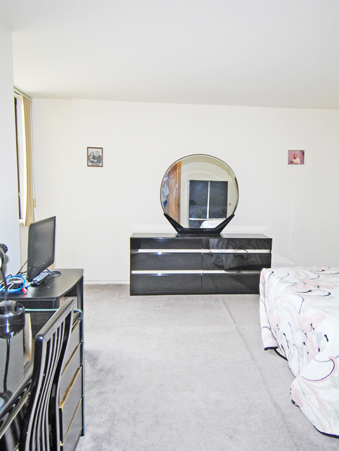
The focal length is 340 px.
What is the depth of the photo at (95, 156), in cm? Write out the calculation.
Opposite edges: (94, 147), (94, 166)
Physical span ≈ 26.1 cm
Apparent span = 166 − 147 = 19 px
Distance = focal length × physical span ÷ apparent span = 340 × 26.1 ÷ 19 = 467.1 cm
